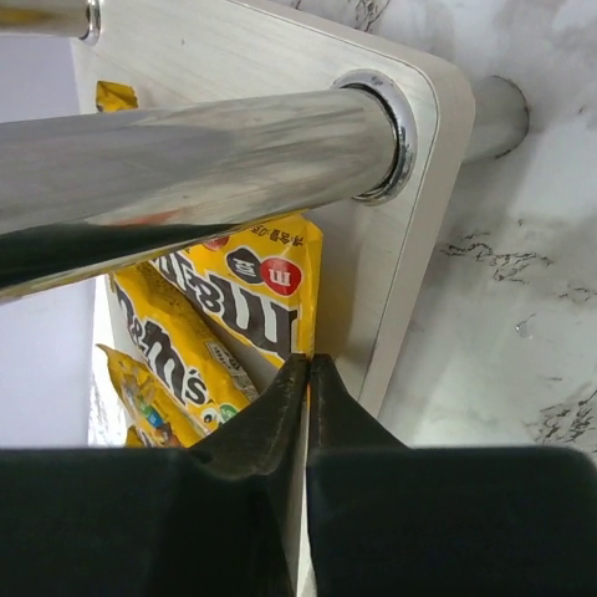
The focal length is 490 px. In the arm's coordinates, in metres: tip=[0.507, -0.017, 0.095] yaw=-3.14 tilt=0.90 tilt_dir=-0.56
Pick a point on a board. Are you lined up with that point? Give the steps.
Board: at (408, 249)
Where the gripper would land if lowered straight down: (453, 293)
Offset right in the picture ≈ 0.024 m (as if seen from straight overhead; perspective puts the point's pixel left of the landing spot)
Offset up in the picture ≈ 0.040 m
Picture right, in the arm's axes = (cos(yaw), sin(yaw)) = (cos(-3.14), sin(-3.14)) = (-1.000, -0.002)
Picture up, in the arm's axes = (-sin(yaw), cos(yaw)) = (0.002, -1.000)
Move = offset right × picture right + offset up × picture up = 0.024 × (-1.000, -0.002) + 0.040 × (0.002, -1.000) = (-0.024, -0.040) m
New position = tip + move = (0.507, -0.017) + (-0.024, -0.040) = (0.483, -0.057) m
Distance to move = √((-0.024)² + (-0.040)²) = 0.047 m
Lined up (within 0.02 m)? 0.047 ≥ 0.02, so no
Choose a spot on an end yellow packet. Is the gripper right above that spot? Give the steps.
End yellow packet: at (255, 292)
Where the gripper would land if lowered straight down: (453, 293)
Offset right in the picture ≈ -0.014 m
Offset up in the picture ≈ 0.022 m
Picture right, in the arm's axes = (cos(yaw), sin(yaw)) = (cos(-3.14), sin(-3.14)) = (-1.000, -0.002)
Picture up, in the arm's axes = (-sin(yaw), cos(yaw)) = (0.002, -1.000)
Move = offset right × picture right + offset up × picture up = -0.014 × (-1.000, -0.002) + 0.022 × (0.002, -1.000) = (0.014, -0.022) m
New position = tip + move = (0.507, -0.017) + (0.014, -0.022) = (0.521, -0.039) m
Distance to move = √(0.014² + (-0.022)²) = 0.026 m
Lined up (within 0.02 m)? 0.026 ≥ 0.02, so no
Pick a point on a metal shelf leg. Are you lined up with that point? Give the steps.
Metal shelf leg: at (179, 143)
Where the gripper would land if lowered straight down: (453, 293)
Offset right in the picture ≈ 0.019 m (as if seen from straight overhead; perspective puts the point's pixel left of the landing spot)
Offset up in the picture ≈ 0.071 m
Picture right, in the arm's axes = (cos(yaw), sin(yaw)) = (cos(-3.14), sin(-3.14)) = (-1.000, -0.002)
Picture up, in the arm's axes = (-sin(yaw), cos(yaw)) = (0.002, -1.000)
Move = offset right × picture right + offset up × picture up = 0.019 × (-1.000, -0.002) + 0.071 × (0.002, -1.000) = (-0.019, -0.071) m
New position = tip + move = (0.507, -0.017) + (-0.019, -0.071) = (0.488, -0.088) m
Distance to move = √((-0.019)² + (-0.071)²) = 0.073 m
Lined up (within 0.02 m)? 0.073 ≥ 0.02, so no
